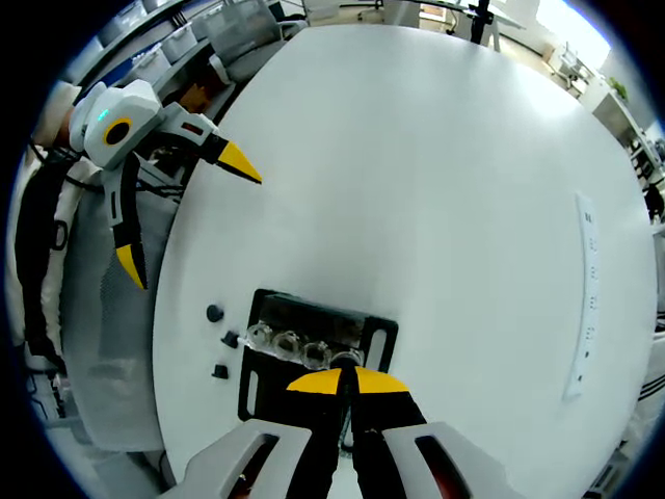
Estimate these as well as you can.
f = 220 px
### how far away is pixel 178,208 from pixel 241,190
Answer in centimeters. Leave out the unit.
12.1

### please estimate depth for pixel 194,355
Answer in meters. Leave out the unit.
0.206

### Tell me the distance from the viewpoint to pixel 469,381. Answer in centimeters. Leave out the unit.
16.6

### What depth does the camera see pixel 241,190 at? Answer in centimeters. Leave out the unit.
23.1

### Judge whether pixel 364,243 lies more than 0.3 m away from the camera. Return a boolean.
false

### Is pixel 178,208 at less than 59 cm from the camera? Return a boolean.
true

